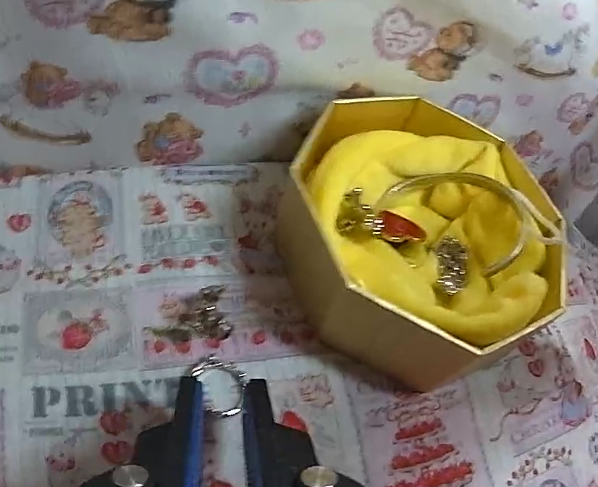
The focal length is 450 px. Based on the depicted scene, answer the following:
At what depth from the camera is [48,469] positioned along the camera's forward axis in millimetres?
110

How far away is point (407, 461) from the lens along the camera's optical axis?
0.475ft

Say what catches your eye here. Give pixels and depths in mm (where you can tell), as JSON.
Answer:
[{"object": "gold trinket", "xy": [353, 212], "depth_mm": 171}, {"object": "small silver ring", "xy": [219, 388]}, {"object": "clear curved bangle", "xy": [524, 209]}, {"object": "octagonal gold card box", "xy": [407, 341], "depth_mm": 141}, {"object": "small gold-toned charm", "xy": [202, 310], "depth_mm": 157}]

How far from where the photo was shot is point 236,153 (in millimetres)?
202

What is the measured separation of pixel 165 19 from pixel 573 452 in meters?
0.24

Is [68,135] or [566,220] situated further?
[566,220]

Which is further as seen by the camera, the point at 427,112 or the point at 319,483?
the point at 427,112

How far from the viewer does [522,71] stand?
0.632ft

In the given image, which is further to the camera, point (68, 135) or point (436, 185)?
point (436, 185)

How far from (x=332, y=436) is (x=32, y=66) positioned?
17.1cm

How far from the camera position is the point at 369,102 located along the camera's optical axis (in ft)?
0.62

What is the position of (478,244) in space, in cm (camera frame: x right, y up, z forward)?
(7.9, 0.1, 18.4)

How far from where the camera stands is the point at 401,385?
160 mm

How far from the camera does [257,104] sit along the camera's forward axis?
0.594ft

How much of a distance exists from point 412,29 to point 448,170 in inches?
2.62

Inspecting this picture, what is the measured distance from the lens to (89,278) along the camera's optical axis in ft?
0.50

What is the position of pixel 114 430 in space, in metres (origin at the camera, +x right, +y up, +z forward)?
(-0.058, -0.060, 0.124)

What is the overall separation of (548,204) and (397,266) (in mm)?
85
